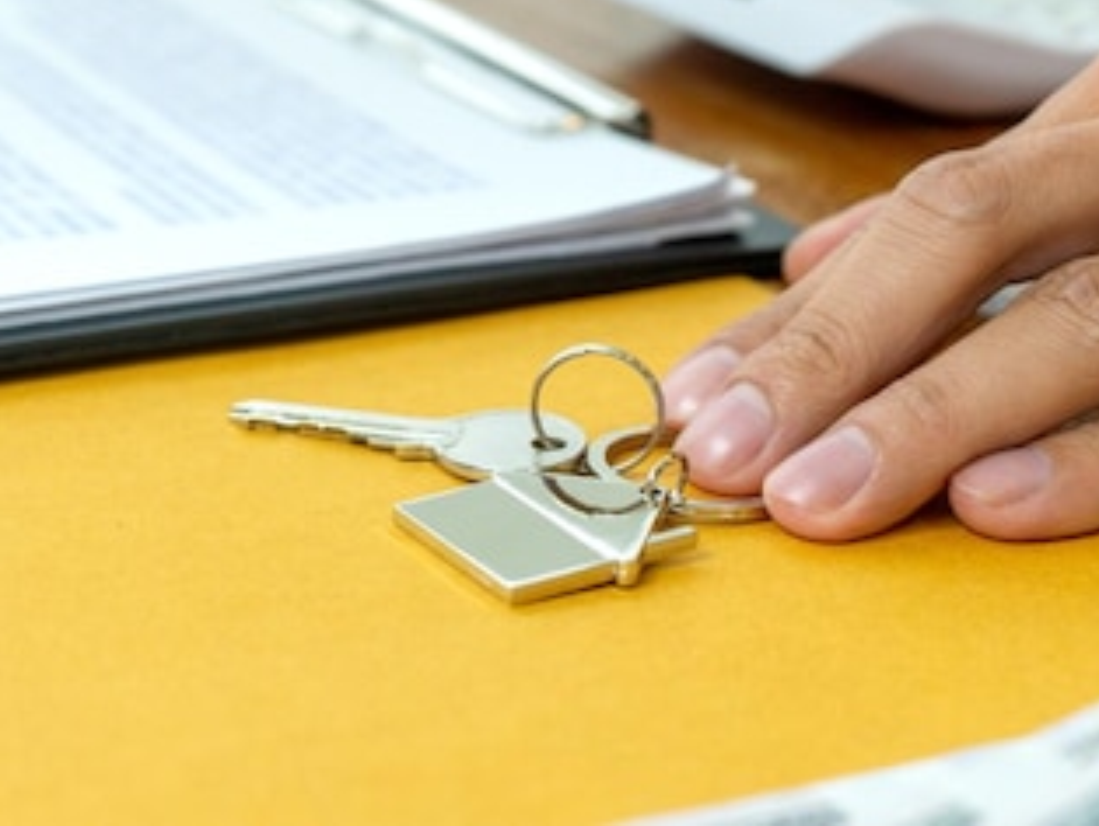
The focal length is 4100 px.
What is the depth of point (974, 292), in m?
0.628
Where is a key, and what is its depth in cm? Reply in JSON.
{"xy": [428, 435], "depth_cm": 63.7}
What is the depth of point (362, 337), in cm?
68.0
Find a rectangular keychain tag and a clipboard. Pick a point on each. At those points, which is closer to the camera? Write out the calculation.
Rectangular keychain tag: at (544, 533), depth: about 60.4 cm
Clipboard: at (89, 316), depth: about 67.2 cm
Compare the depths: 60.4 < 67.2
Closer to the camera: rectangular keychain tag
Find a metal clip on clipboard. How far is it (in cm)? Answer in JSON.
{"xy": [460, 54], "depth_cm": 79.6}
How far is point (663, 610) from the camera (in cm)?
59.0
